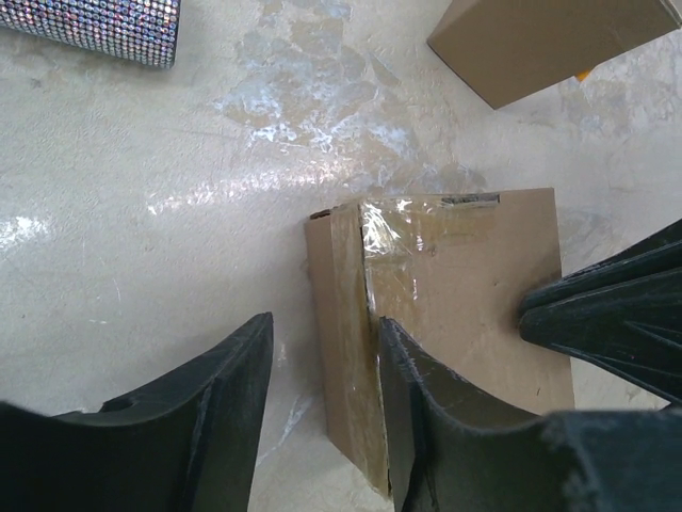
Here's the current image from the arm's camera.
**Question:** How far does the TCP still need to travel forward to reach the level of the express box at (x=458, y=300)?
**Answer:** 19 mm or so.

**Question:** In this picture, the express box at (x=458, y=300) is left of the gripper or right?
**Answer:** Hmm, right.

